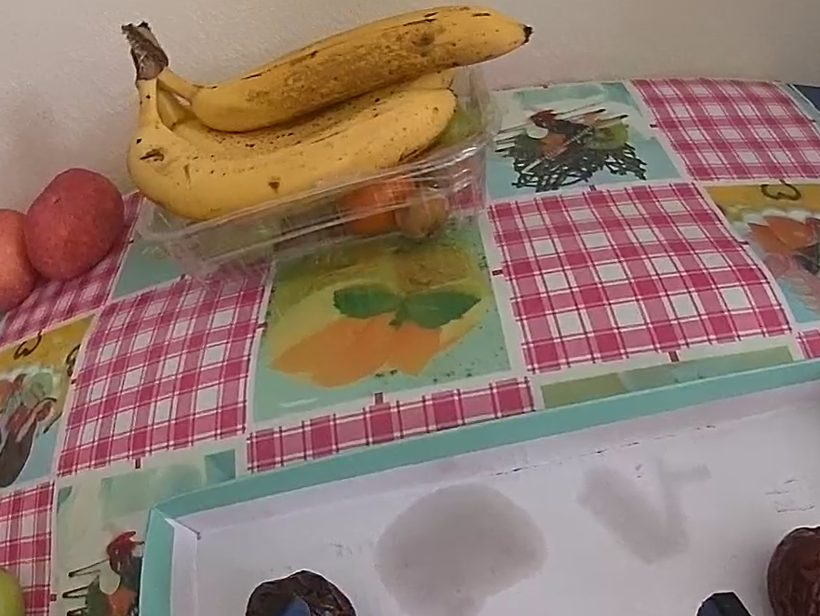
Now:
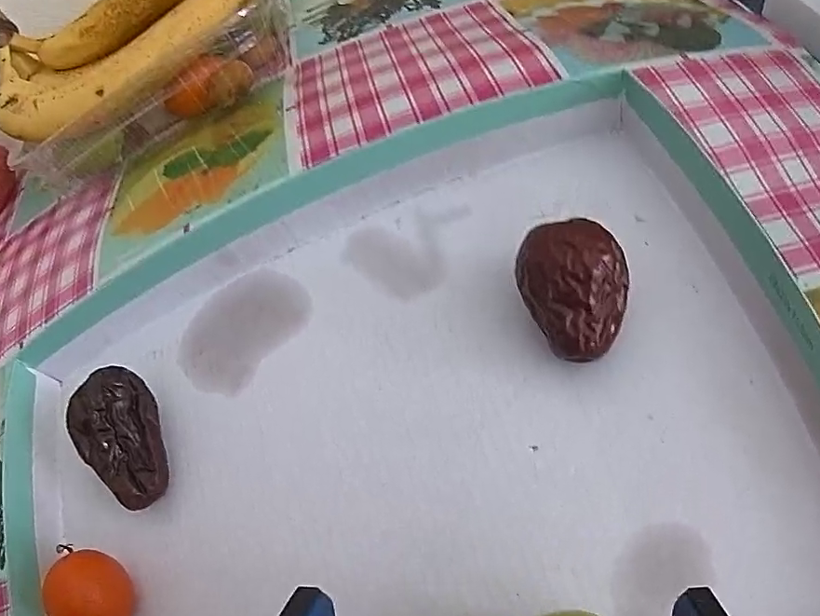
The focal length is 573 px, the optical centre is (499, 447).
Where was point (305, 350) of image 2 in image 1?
[539, 599]
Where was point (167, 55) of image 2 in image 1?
[362, 165]
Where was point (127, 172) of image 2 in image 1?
[279, 278]
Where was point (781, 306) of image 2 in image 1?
out of view
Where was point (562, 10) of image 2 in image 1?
[770, 219]
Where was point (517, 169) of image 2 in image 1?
[752, 430]
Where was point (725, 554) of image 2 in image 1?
out of view
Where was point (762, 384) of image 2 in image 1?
out of view
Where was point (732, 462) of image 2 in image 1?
out of view
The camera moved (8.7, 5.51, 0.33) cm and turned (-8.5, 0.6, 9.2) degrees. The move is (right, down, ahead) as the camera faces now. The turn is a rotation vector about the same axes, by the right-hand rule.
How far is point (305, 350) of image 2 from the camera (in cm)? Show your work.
Same point in image 1: (539, 599)
Lens distortion: too large to triangulate
Depth by eye ≈ 19.4 cm
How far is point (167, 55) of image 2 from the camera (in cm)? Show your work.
Same point in image 1: (362, 165)
Lens distortion: too large to triangulate
Depth by eye ≈ 20.9 cm
